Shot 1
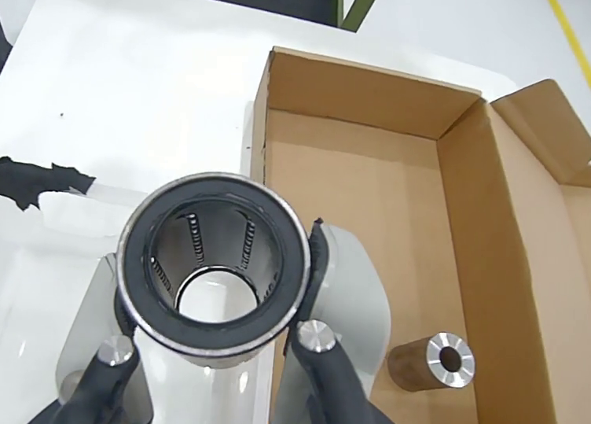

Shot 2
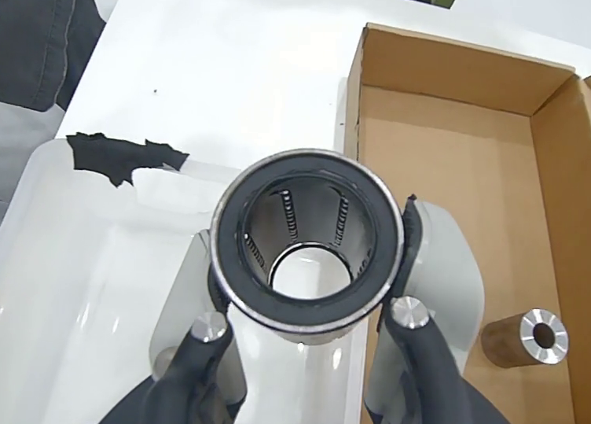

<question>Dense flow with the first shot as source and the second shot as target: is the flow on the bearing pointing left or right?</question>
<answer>right</answer>
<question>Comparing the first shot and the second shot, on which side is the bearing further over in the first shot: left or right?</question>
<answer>left</answer>
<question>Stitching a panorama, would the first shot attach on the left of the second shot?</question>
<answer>no</answer>
